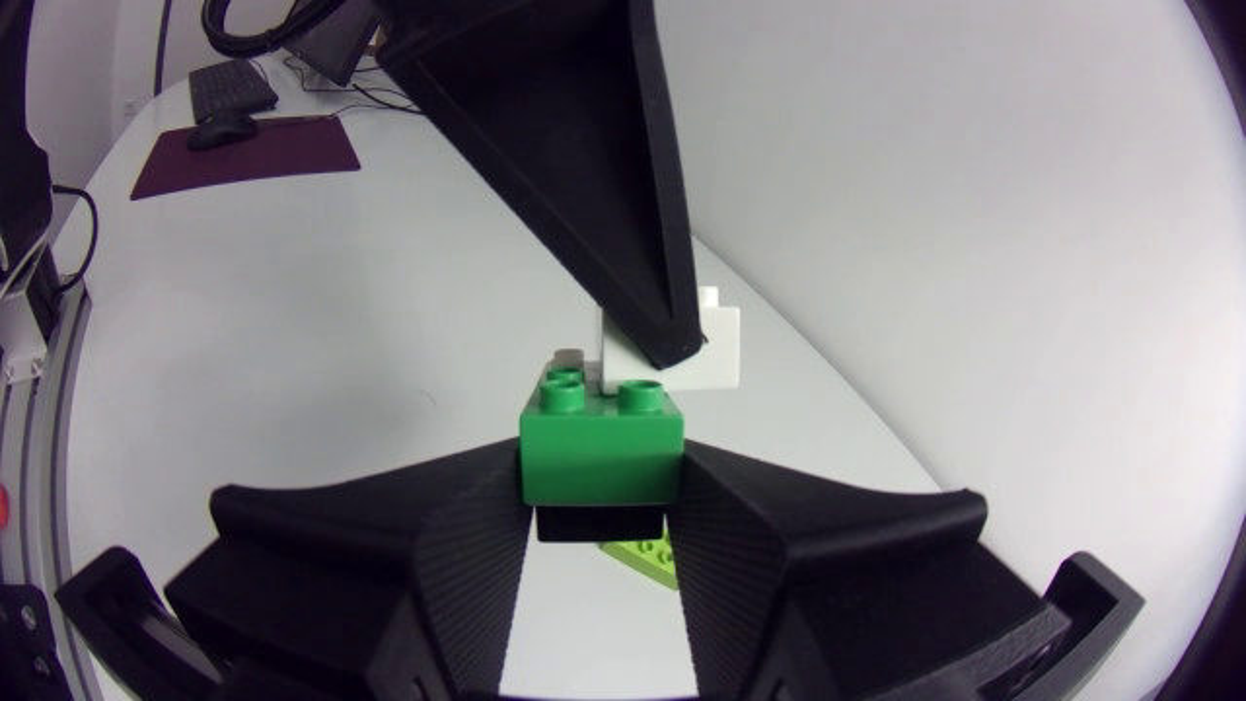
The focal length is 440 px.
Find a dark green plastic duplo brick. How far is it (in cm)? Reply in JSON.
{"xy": [598, 446], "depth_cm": 8.3}
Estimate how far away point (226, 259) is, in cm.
30.5
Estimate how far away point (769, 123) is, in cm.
63.5
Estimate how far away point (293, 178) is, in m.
0.44
